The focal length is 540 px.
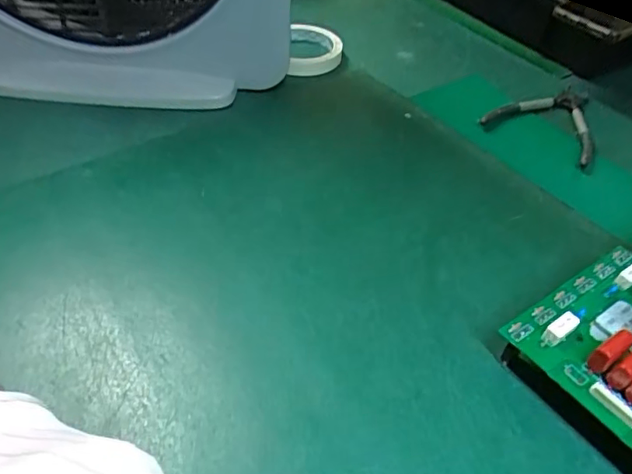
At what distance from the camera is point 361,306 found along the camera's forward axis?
1.262 feet

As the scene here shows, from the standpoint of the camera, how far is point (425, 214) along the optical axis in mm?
449

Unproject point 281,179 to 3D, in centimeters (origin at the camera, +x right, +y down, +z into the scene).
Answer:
(-3.0, -5.0, 47.3)

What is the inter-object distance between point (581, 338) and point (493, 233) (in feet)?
0.397

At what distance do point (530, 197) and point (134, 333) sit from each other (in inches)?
13.42

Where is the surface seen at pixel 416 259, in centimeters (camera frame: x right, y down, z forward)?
(7.6, 1.7, 41.3)

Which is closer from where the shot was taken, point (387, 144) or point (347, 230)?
point (347, 230)

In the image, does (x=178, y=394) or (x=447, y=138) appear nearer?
(x=178, y=394)

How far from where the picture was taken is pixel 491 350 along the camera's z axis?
35.7cm

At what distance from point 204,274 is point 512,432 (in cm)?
23.0

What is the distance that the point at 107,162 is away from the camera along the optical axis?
47.8cm

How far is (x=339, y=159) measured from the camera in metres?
0.495

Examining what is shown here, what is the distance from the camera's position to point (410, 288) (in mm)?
394

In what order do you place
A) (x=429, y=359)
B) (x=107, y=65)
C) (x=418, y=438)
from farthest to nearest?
(x=107, y=65) → (x=429, y=359) → (x=418, y=438)

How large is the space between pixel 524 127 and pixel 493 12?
1.425 ft

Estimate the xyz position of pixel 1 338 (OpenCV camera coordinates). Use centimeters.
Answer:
(-20.3, 6.5, 35.0)

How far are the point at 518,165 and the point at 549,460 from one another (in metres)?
0.282

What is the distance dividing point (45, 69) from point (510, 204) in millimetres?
457

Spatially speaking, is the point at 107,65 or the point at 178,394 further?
the point at 107,65

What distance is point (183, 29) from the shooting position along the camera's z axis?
542 mm

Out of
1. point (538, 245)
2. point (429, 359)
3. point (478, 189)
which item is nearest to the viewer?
point (429, 359)

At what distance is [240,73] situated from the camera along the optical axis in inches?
21.72

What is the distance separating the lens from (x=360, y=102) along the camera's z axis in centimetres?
59.3
